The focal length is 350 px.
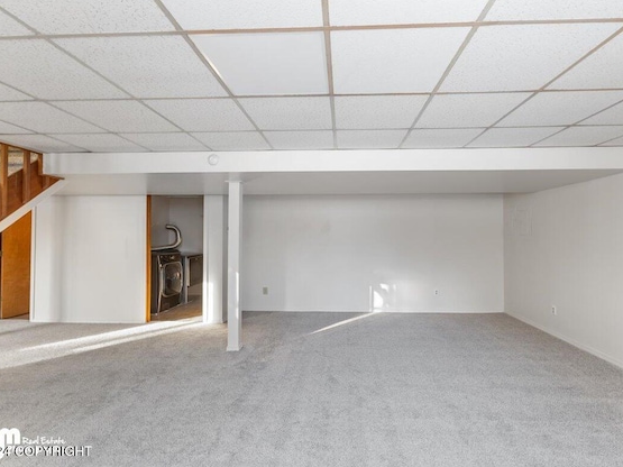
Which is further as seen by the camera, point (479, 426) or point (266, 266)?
point (266, 266)

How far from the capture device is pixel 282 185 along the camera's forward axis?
183 inches

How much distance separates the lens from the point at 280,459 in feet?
6.95

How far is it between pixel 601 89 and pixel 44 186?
5010mm

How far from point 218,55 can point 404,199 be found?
4861 millimetres

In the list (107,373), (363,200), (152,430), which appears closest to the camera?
(152,430)

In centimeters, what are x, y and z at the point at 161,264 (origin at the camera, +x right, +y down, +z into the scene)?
(-260, 54, 614)

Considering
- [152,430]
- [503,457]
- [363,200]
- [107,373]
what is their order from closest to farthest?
[503,457] < [152,430] < [107,373] < [363,200]

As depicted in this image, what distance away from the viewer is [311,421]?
99.5 inches

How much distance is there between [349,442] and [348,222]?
4.24 metres

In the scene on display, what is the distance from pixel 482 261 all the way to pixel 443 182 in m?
2.46

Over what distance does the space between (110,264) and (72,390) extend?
9.28ft

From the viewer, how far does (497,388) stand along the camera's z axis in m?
2.96

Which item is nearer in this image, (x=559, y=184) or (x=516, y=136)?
(x=516, y=136)

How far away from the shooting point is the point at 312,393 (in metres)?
2.97

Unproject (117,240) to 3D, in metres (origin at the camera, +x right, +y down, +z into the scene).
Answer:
(-3.05, 0.12, 5.61)

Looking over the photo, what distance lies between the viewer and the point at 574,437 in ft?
7.31

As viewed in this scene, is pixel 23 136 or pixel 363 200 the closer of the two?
pixel 23 136

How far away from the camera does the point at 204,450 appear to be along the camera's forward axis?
2.22 meters

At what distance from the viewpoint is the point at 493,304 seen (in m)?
5.91

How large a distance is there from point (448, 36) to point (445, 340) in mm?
3851

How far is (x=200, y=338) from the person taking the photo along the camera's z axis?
15.3ft

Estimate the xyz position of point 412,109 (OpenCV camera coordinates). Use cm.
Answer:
(71, -87, 238)
